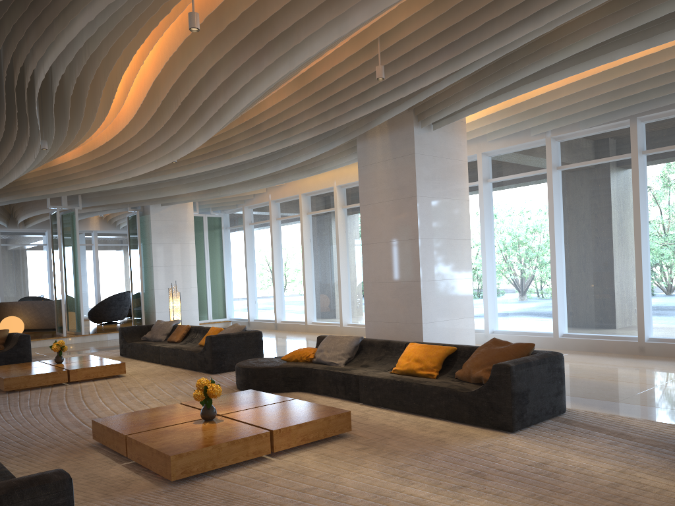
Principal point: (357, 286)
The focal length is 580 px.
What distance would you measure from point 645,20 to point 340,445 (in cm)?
456

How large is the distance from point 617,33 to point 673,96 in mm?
3053

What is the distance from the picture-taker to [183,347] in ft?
31.5

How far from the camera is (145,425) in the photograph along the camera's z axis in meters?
4.76

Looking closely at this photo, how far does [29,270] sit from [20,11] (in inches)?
697

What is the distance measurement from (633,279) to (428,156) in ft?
12.0

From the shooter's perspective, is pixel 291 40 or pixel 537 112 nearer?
pixel 291 40

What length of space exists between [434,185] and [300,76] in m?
2.53

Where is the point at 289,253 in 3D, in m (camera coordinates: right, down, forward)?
(-1.83, -0.87, 15.60)

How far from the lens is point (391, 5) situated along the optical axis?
5185 mm

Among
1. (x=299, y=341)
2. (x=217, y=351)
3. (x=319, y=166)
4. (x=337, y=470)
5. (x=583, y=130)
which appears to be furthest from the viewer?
(x=299, y=341)

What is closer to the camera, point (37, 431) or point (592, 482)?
point (592, 482)

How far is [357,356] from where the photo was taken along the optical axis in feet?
23.4

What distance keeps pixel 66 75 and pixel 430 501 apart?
7.32 m

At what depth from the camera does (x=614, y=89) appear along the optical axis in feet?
26.9

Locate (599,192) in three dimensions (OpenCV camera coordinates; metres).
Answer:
(3.82, -1.49, 9.25)

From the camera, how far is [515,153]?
10.3 metres

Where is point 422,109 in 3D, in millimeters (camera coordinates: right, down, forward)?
(926, -2529, 8317)

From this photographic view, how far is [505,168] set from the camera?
10.5 m

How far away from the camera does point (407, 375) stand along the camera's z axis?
19.9 feet

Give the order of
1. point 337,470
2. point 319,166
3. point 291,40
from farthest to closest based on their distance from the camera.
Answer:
point 319,166 > point 291,40 > point 337,470

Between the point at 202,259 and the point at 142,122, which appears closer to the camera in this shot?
the point at 142,122

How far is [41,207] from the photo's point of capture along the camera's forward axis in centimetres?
1606
